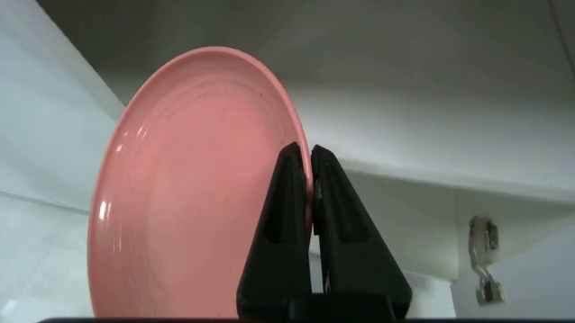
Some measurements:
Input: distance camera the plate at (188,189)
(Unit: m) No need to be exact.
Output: About 0.17m
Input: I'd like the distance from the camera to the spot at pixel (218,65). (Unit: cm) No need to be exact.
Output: About 16cm
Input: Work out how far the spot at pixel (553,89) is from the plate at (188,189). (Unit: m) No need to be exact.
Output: About 0.28m
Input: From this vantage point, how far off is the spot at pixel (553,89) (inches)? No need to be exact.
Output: About 9in
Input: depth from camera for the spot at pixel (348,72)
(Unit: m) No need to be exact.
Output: About 0.27m
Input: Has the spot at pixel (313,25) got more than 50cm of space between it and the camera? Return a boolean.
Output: False
